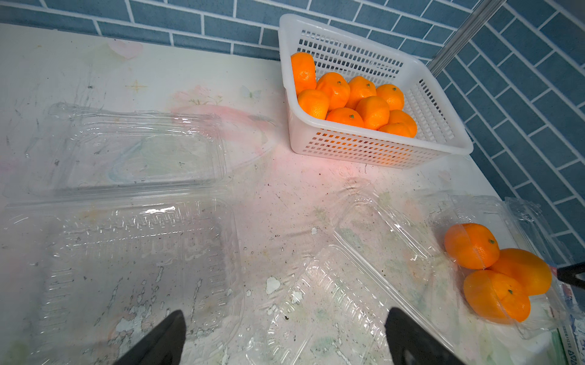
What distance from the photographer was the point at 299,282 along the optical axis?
0.279 m

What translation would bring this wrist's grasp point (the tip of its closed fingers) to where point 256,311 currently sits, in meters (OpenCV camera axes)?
(-0.036, 0.082, 0.154)

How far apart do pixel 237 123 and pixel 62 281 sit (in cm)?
29.2

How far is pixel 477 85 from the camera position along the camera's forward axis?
1.877ft

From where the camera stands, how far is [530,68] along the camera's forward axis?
1.585 ft

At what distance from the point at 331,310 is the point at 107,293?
0.859 feet

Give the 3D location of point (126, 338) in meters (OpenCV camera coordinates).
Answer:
(-0.160, 0.136, 0.205)

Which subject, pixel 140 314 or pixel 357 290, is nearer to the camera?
pixel 140 314

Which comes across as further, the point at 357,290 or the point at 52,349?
the point at 357,290

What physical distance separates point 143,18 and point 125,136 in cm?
24.8

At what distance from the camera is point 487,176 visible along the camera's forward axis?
580 mm

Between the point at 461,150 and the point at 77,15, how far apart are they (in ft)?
2.270

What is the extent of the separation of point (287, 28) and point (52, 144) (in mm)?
393

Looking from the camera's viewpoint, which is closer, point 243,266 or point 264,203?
point 243,266

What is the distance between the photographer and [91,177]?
0.260 meters

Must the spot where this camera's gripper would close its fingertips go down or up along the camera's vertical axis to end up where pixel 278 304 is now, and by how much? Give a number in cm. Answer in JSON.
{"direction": "down", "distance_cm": 7.9}

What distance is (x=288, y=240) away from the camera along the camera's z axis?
30.0 cm

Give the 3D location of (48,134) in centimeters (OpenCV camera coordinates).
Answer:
(-31.0, -7.4, 26.7)

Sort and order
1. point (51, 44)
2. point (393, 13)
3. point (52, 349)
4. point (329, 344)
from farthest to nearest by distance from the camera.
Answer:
point (393, 13) > point (51, 44) > point (329, 344) > point (52, 349)

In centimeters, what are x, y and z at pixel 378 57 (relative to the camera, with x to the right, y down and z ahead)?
(21.2, -29.3, 46.7)

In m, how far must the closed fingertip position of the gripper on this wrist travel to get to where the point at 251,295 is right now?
0.179

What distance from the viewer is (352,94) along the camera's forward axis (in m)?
0.415

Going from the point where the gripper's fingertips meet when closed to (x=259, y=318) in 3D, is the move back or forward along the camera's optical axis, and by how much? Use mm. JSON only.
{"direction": "forward", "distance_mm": 152}

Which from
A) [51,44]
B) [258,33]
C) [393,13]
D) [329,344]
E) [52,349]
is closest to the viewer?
[52,349]

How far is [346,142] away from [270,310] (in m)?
0.256

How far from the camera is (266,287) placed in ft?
0.866

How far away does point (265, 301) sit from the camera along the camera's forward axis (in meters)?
0.257
